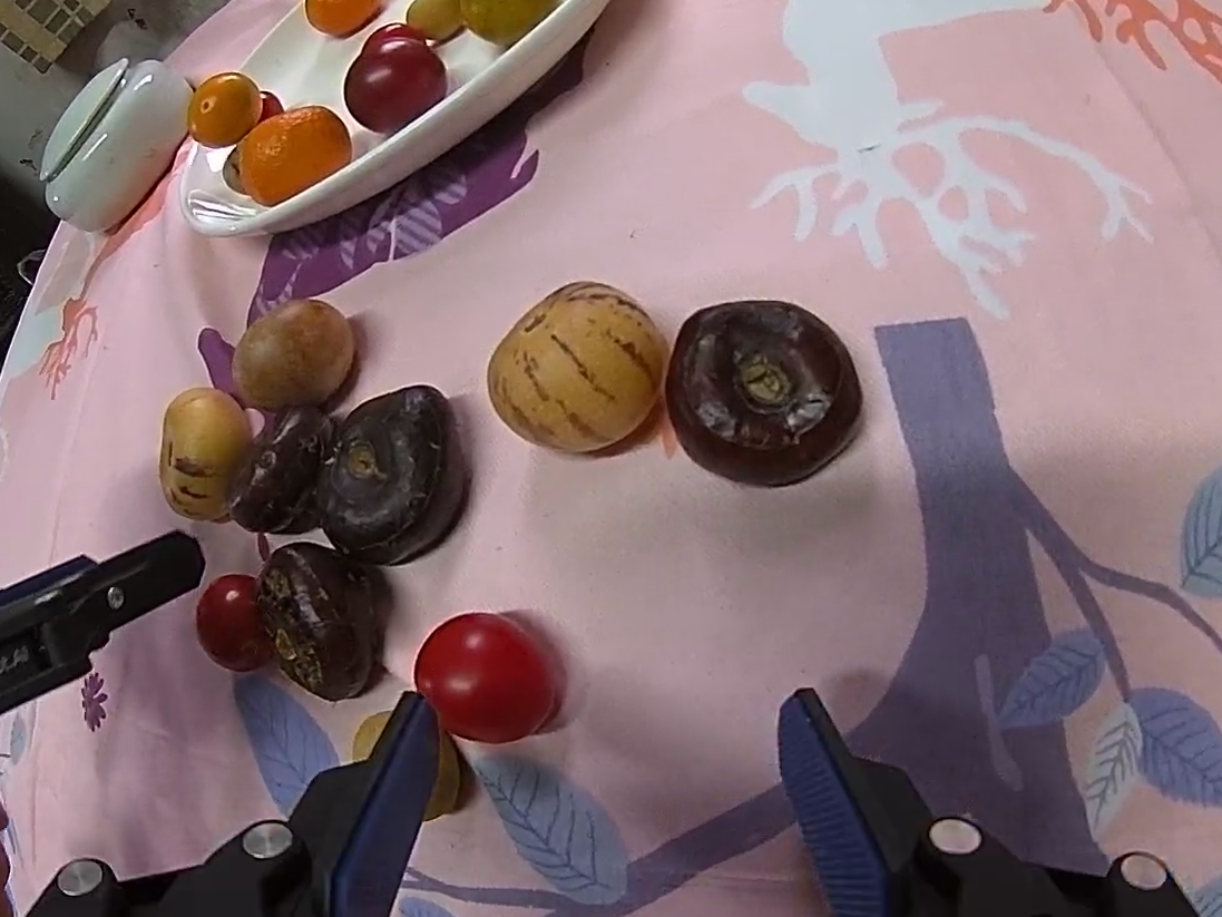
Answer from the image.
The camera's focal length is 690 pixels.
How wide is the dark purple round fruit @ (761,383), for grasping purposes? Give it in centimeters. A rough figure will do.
Approximately 4 cm
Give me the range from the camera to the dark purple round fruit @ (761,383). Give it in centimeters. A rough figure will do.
Approximately 14 cm
